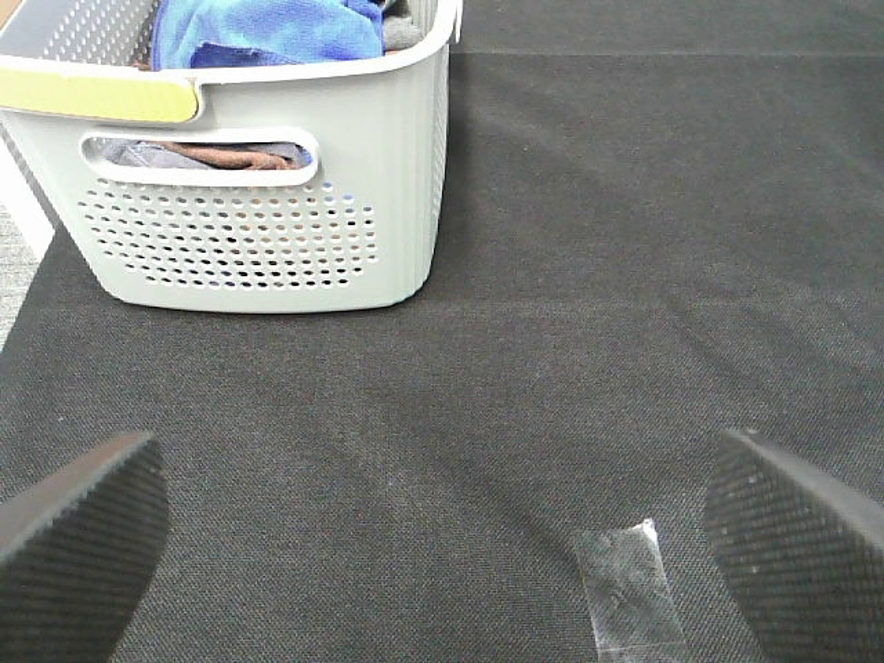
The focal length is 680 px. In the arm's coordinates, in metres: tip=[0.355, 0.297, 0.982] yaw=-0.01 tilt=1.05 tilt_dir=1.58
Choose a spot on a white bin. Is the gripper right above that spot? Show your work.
White bin: at (333, 235)
Spot straight below the gripper: below the picture
Offset right in the picture ≈ -0.063 m
Offset up in the picture ≈ 0.233 m
Picture right, in the arm's axes = (cos(yaw), sin(yaw)) = (cos(-0.01), sin(-0.01)) = (1.000, -0.010)
Picture up, in the arm's axes = (-sin(yaw), cos(yaw)) = (0.010, 1.000)
Move = offset right · picture right + offset up · picture up = -0.063 · (1.000, -0.010) + 0.233 · (0.010, 1.000) = (-0.061, 0.234) m
Target = tip + move = (0.355, 0.297) + (-0.061, 0.234) = (0.294, 0.531) m
Distance to move = √((-0.061)² + 0.234²) = 0.242 m
Lined up (within 0.02 m)? 0.242 ≥ 0.02, so no
